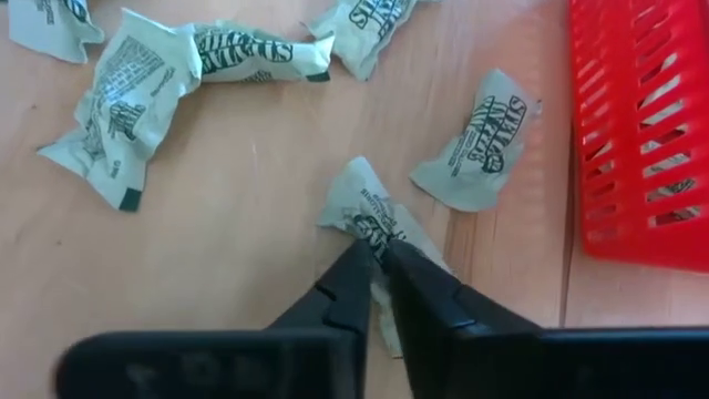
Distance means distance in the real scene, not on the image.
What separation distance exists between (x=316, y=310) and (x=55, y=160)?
3.33 inches

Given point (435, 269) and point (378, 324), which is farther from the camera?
point (378, 324)

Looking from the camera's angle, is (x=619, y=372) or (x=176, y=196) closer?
(x=619, y=372)

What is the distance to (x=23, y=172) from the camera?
0.099 meters

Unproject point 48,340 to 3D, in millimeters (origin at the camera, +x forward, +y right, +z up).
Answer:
(91, -77, -36)

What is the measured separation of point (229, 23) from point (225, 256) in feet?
0.238

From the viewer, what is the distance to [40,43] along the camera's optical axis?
10.8cm

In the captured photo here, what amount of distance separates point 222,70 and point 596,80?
126 mm

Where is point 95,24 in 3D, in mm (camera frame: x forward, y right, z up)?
(114, -82, 55)

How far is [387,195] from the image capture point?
111mm

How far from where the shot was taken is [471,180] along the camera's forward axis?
114mm

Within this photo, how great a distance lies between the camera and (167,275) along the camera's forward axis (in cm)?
9.9

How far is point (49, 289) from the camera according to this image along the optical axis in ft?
0.307

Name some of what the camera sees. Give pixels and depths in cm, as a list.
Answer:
- basket wall [636,132]: 10.4 cm

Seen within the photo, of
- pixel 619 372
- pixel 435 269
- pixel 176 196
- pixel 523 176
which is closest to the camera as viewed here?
pixel 619 372

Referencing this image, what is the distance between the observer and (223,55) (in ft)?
0.354

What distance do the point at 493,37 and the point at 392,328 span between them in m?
0.116

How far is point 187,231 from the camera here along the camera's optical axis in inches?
4.06
